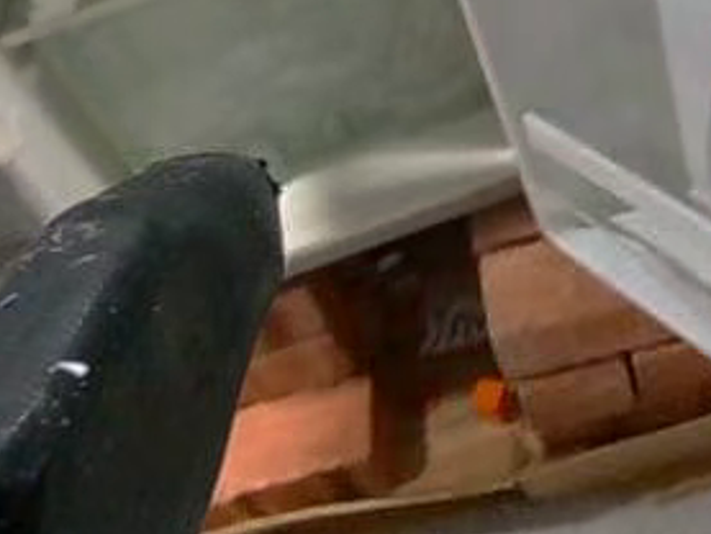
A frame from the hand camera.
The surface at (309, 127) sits 90.4 cm from the camera.
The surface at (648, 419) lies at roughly 88.0 cm from the camera.
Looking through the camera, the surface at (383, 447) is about 97.0 cm away.
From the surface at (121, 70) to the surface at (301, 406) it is 34.9 cm.
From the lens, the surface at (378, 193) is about 89.0 cm away.
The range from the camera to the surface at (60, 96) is 84.6 cm.
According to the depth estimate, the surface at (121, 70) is 84.2 cm from the camera.
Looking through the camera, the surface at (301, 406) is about 99.8 cm away.
